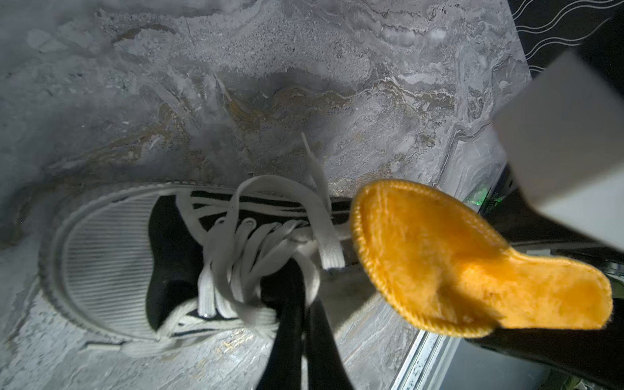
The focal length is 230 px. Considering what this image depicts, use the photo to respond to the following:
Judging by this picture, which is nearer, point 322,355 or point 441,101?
point 322,355

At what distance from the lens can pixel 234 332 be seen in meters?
0.192

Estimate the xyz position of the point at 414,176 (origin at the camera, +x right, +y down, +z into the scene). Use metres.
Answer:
(0.128, -0.022, 0.284)

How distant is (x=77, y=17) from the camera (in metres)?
0.130

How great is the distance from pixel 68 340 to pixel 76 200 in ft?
0.271

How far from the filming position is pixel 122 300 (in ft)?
0.483

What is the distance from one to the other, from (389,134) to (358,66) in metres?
0.078

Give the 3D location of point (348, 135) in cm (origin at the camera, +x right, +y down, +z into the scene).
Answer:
(3.7, -5.8, 23.3)

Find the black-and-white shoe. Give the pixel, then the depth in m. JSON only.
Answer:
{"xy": [129, 254], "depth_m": 0.148}

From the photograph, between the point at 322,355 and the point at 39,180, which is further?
the point at 39,180

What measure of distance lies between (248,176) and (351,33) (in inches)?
6.81

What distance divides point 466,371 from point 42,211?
52.0 centimetres

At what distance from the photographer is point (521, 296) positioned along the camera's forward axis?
4.98 inches

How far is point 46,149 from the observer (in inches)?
5.11

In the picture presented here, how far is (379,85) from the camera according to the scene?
24.8 cm

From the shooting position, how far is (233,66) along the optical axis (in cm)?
17.5

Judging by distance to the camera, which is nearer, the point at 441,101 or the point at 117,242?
the point at 117,242

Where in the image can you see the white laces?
(255, 233)

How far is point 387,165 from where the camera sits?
0.262 meters
